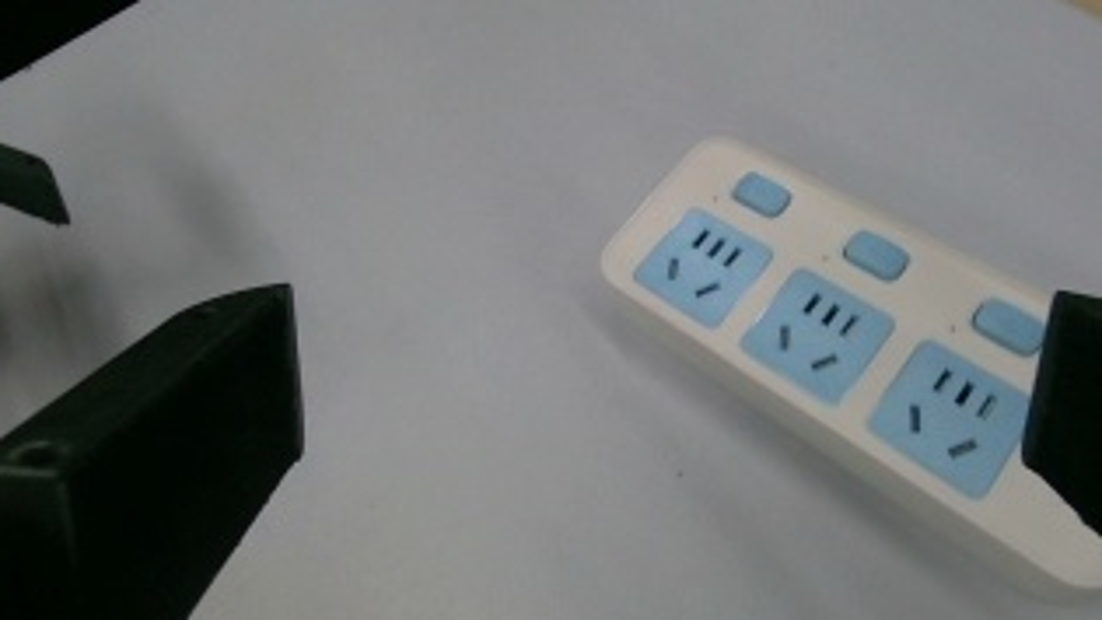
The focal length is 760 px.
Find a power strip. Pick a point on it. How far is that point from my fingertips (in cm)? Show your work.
Where the fingertips would meet: at (643, 296), depth ≈ 11.2 cm
Power strip: at (848, 334), depth ≈ 22.5 cm
Forward = object depth − fingertip depth = 22.5 − 11.2 = 11.3 cm
Right of the fingertips ≈ 7.0 cm
Down from the fingertips ≈ 1.8 cm
Distance = √(forward² + right² + down²) = √(11.3² + 7.0² + 1.8²) = 13.4 cm
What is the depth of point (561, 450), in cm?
25.6
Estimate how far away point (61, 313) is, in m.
0.334
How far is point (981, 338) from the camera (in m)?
0.217
